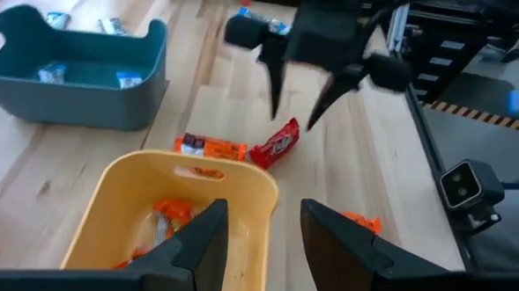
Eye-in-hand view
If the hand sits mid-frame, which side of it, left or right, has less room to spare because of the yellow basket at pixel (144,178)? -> left
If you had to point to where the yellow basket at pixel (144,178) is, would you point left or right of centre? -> left
